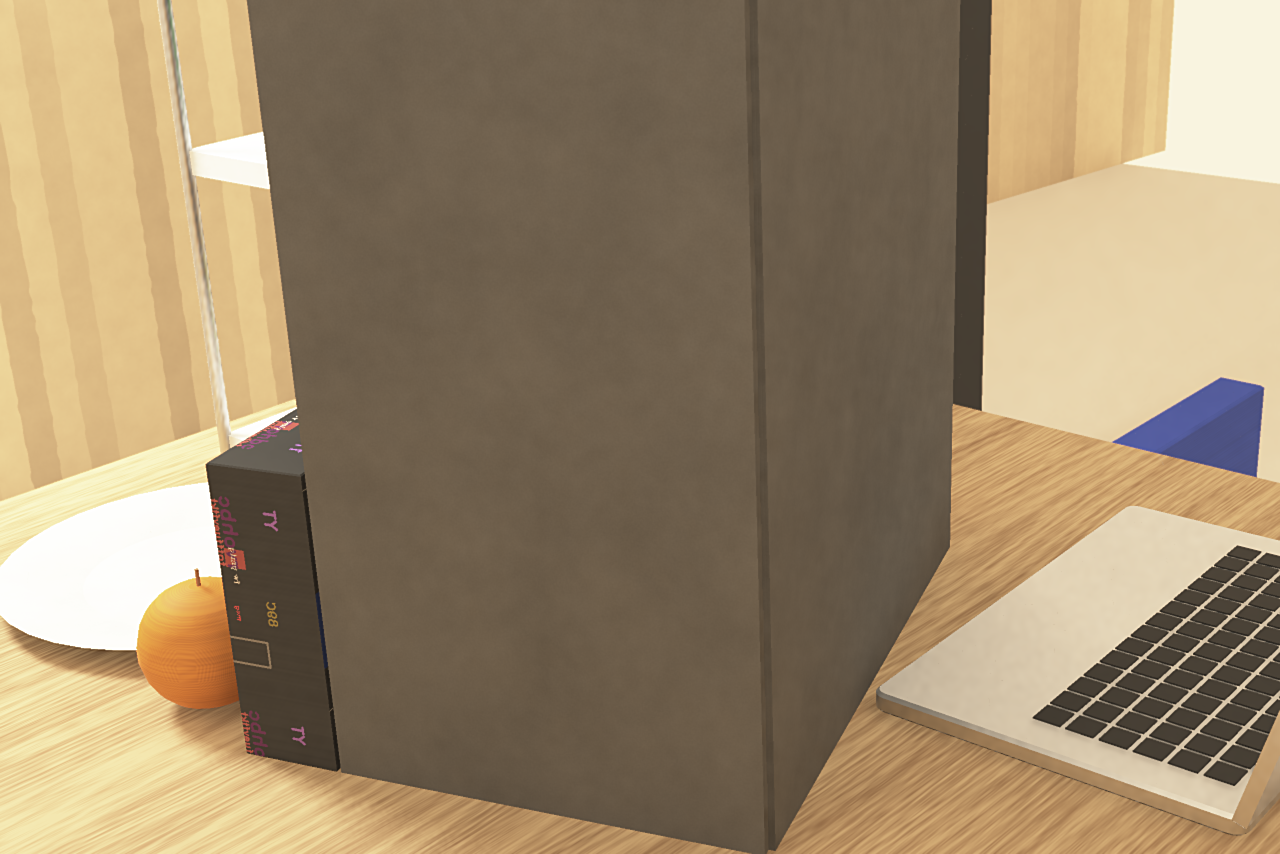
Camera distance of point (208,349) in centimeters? 135.4
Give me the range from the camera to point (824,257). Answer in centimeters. 84.0
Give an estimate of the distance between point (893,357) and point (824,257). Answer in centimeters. 15.8
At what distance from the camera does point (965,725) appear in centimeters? 94.3
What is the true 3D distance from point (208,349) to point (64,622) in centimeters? 31.0
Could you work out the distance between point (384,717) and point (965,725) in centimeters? 30.6
